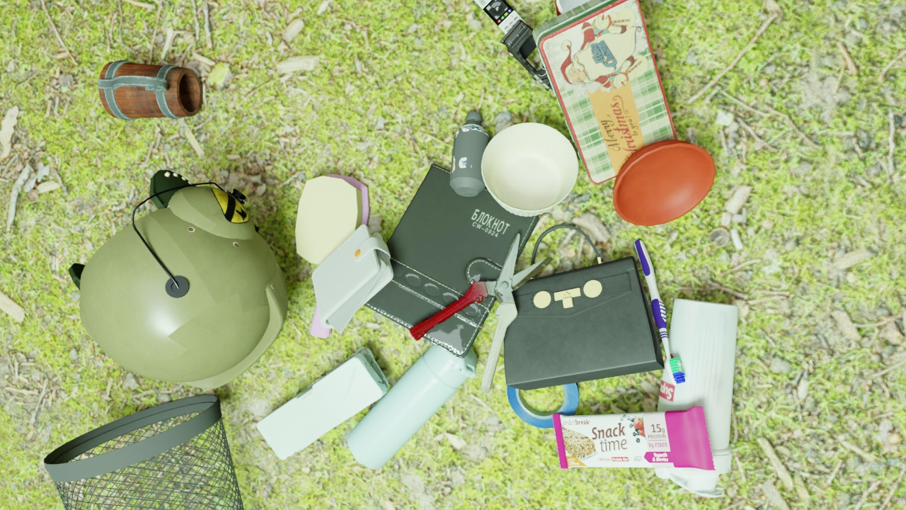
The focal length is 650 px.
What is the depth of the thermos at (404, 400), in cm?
86.3
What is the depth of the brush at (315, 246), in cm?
88.8
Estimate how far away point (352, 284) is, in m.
0.787
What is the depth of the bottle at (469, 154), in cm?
82.7
